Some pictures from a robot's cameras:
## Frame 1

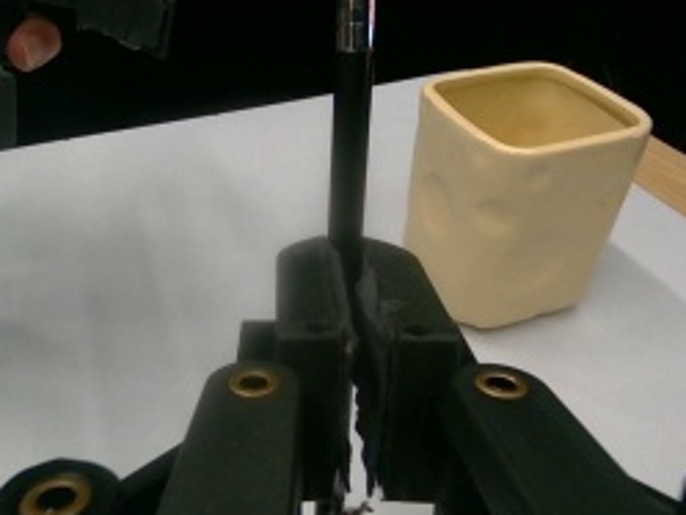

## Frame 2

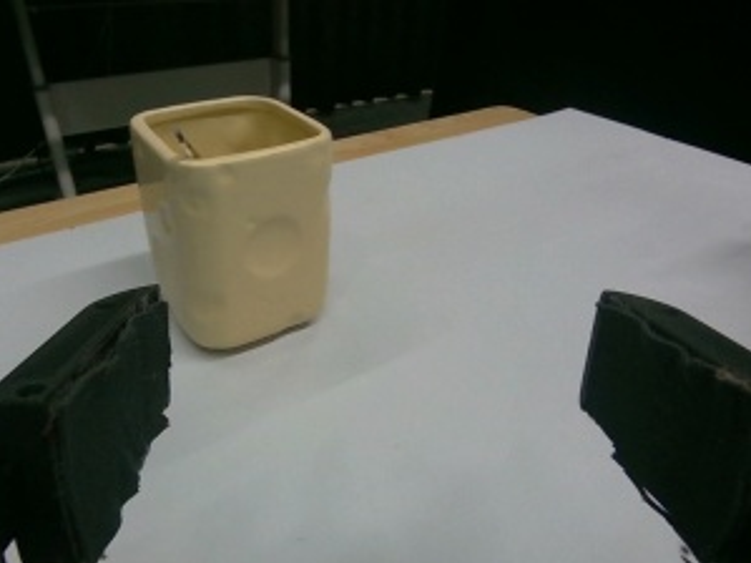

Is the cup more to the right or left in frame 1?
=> Right
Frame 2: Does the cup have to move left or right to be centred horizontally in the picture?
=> Right
